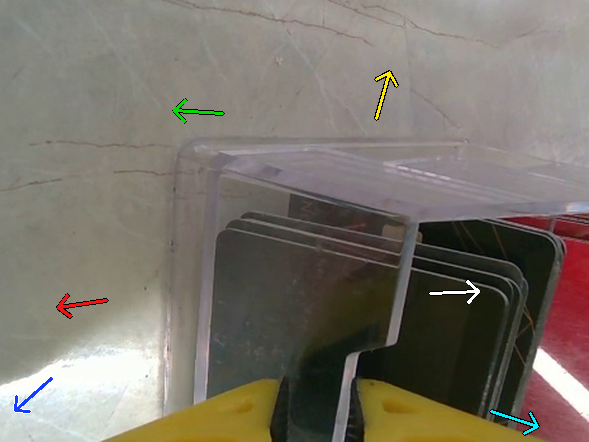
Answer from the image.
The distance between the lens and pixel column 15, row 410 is 9.5 cm.
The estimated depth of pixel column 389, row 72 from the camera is 12.5 cm.
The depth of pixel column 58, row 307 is 9.3 cm.
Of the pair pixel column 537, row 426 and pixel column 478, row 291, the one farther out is pixel column 537, row 426.
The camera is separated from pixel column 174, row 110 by 9.5 cm.
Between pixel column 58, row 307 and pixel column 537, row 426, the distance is 10.6 cm.
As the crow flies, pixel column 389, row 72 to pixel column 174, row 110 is 5.8 cm.
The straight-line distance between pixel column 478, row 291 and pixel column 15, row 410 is 8.7 cm.
